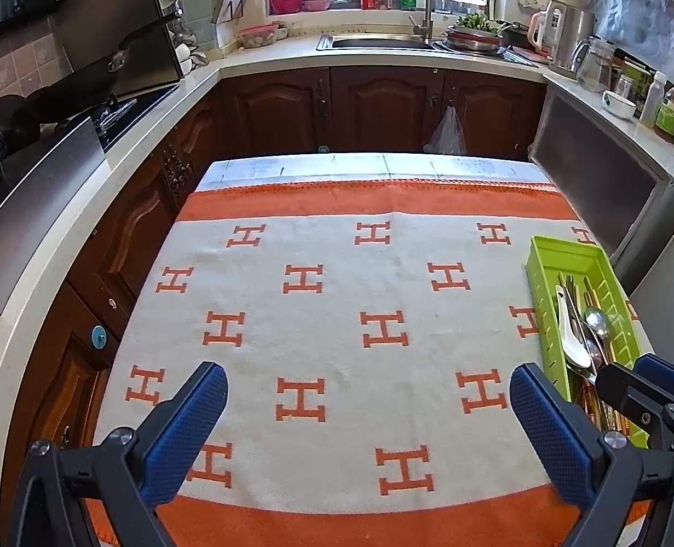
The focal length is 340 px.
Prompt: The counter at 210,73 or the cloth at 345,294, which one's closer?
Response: cloth

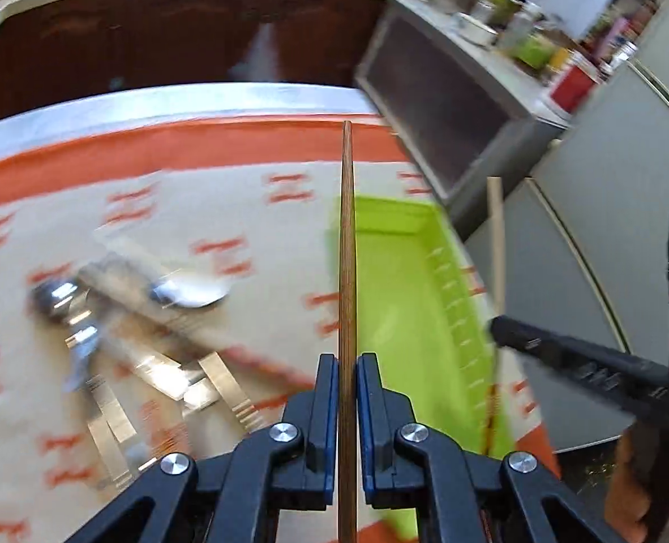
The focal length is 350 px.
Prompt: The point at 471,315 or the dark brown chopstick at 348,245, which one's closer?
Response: dark brown chopstick at 348,245

